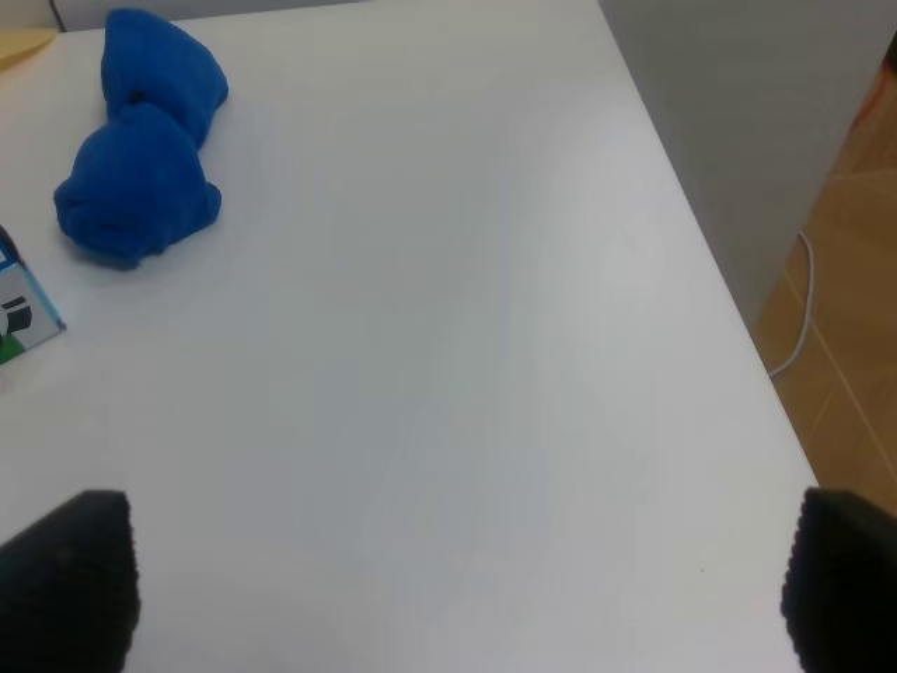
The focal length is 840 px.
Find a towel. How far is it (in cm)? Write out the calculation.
Pixel: (135, 195)
Endpoints: (60, 227), (195, 149)
Size in the image = √((195 - 60)² + (227 - 149)²) = 156 px
Real size ≈ 8.4 cm
Depth = focal length · real size / size in the image = 840 · 8.4 / 156 = 45.2 cm
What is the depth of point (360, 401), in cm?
42.7
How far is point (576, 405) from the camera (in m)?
0.42
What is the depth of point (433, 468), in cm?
40.4
